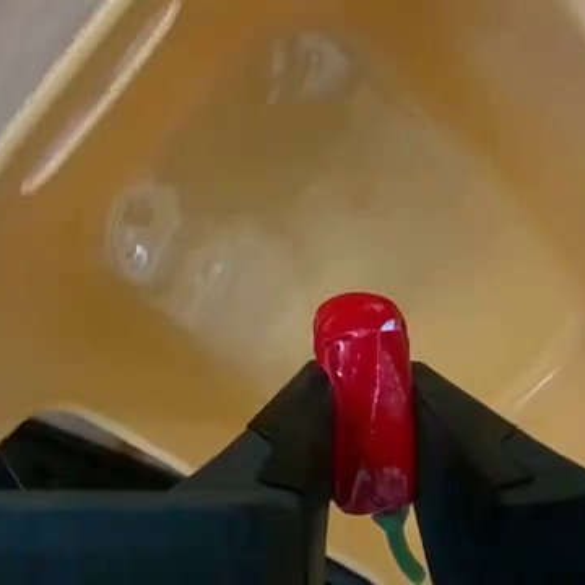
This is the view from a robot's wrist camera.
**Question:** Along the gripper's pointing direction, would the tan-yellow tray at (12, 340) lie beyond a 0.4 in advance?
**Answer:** yes

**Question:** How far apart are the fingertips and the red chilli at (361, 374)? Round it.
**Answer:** 2 cm in a straight line.

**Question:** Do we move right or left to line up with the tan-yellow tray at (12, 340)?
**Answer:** Going by the photo, left.

